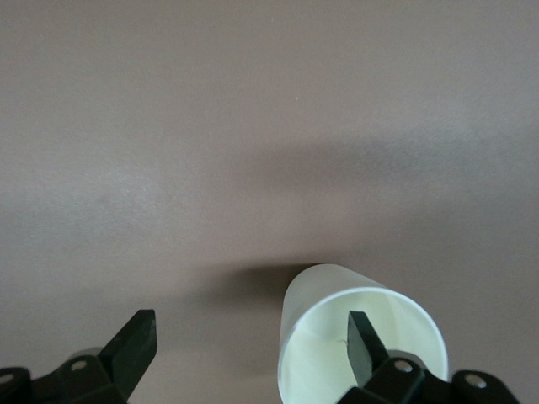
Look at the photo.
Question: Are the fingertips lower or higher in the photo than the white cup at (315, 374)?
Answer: higher

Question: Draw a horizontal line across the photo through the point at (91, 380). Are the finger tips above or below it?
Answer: above

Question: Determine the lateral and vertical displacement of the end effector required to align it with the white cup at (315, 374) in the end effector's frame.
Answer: 35mm right, then 38mm down

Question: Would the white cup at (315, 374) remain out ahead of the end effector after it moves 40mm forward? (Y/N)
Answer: N

